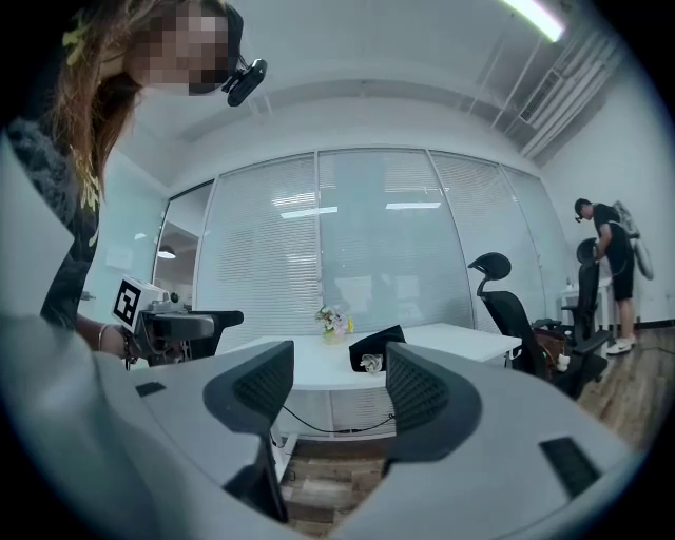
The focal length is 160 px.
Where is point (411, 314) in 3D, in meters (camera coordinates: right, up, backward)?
(0.489, -0.327, -0.981)

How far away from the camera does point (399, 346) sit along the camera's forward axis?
3.35 inches

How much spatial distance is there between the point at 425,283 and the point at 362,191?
85.4 cm

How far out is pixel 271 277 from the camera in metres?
1.081

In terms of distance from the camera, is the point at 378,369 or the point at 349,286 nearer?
the point at 378,369

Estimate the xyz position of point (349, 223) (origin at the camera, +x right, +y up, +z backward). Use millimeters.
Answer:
(80, 319, -1148)

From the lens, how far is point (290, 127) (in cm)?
145.2

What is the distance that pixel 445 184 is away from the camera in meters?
1.186

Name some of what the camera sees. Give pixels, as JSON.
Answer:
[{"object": "black bag", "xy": [377, 343]}]

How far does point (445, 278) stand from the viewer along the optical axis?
1013 mm

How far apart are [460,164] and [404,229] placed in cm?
113.4

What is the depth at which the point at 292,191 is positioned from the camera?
1250mm

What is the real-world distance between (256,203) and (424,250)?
4.671 feet

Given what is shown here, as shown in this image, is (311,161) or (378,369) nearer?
(378,369)

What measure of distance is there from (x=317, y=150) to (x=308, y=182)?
0.405 meters

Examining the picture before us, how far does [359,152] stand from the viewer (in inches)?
51.85

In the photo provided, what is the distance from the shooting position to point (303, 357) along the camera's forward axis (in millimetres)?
579
